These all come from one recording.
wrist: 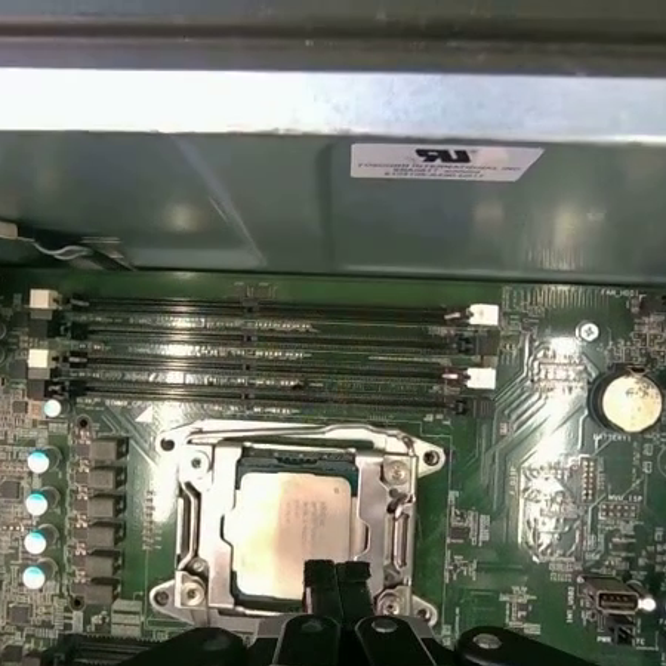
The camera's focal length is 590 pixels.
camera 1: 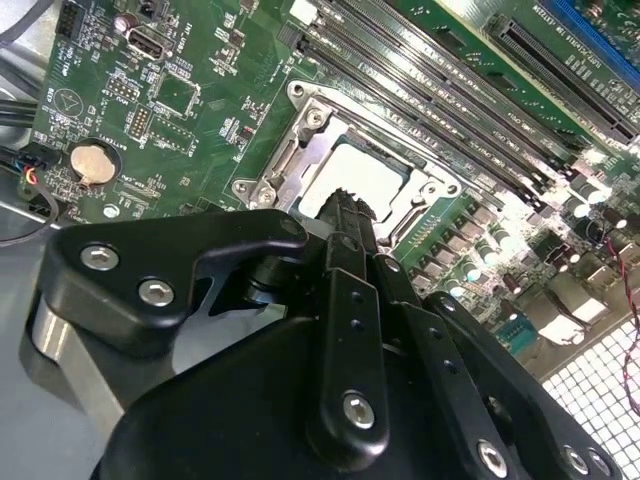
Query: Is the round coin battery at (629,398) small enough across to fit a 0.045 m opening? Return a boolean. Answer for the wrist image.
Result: True
